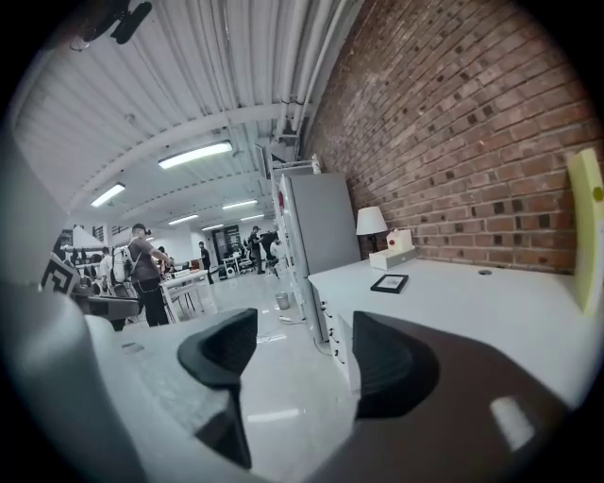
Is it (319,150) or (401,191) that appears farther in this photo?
(319,150)

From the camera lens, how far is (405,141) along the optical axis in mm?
583

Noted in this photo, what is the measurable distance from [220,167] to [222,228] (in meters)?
1.836

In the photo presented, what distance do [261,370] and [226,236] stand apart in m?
3.739

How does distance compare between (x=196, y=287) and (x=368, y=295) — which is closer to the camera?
(x=368, y=295)

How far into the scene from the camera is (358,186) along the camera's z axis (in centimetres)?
112.7

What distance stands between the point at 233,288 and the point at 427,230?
399.3cm

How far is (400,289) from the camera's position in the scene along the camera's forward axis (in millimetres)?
442

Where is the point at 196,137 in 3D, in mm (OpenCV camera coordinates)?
(-1643, -1621, 1587)

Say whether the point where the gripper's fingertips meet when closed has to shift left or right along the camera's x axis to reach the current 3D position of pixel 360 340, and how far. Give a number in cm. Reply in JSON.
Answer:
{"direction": "right", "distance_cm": 4.3}

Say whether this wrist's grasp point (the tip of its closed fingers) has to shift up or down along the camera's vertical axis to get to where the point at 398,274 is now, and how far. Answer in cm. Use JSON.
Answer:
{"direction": "down", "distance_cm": 9.0}

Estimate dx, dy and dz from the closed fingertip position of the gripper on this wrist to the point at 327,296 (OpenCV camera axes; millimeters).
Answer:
(106, 170, 456)

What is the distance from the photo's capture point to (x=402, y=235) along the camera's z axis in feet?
2.318

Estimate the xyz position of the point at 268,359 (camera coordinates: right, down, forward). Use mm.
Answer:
(-313, 1040, 1038)

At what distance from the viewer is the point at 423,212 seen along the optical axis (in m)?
0.617

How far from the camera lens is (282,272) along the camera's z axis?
2813 millimetres

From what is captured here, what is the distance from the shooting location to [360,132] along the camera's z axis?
889mm

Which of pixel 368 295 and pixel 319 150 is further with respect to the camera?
pixel 319 150

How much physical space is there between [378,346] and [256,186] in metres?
4.277

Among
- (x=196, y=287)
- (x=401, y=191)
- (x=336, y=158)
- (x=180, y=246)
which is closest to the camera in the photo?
(x=401, y=191)

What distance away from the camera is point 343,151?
46.58 inches

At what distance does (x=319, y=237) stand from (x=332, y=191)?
0.408m

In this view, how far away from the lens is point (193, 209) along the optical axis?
3.732 meters

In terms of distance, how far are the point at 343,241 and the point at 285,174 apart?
1152mm

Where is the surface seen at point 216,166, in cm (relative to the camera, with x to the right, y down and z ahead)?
(-184.0, -161.0, 253.4)

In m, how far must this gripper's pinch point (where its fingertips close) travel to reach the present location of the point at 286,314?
1.970

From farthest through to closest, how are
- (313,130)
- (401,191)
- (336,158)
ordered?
1. (313,130)
2. (336,158)
3. (401,191)
